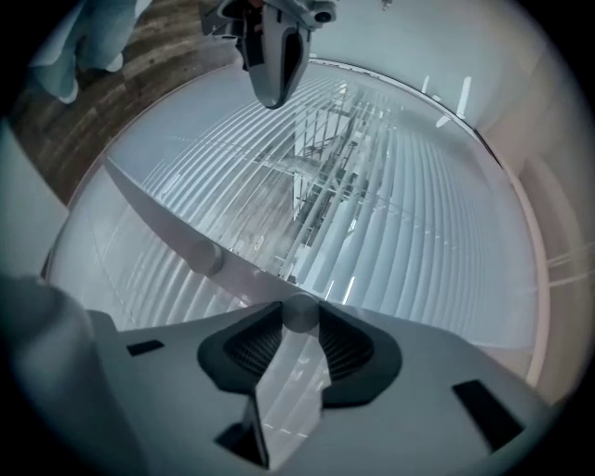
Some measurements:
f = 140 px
The range from the camera to point x=410, y=326 is 13.0 centimeters.
The range from the camera to point x=336, y=270 is 16.4 centimeters.
The range from the camera to the small round knob seen at x=299, y=313 is 11.2 centimeters.
The range from the camera to point x=293, y=303 is 11.3 centimeters.
